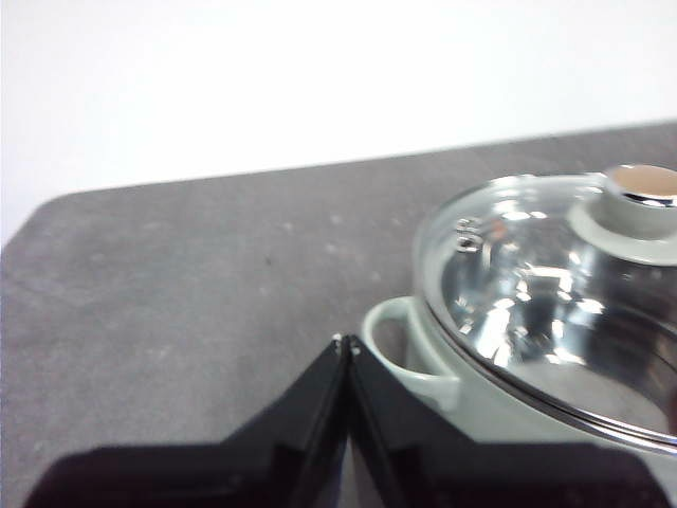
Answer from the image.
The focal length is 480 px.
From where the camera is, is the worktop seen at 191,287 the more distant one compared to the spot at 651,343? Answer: Yes
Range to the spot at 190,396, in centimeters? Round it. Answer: Depth: 40 centimeters.
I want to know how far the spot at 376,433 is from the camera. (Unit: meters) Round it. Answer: The spot at 376,433 sits about 0.08 meters away.
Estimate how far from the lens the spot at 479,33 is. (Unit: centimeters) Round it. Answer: 73 centimeters from the camera.
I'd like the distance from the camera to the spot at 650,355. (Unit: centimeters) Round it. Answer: Depth: 34 centimeters.
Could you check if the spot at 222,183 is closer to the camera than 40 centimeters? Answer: No
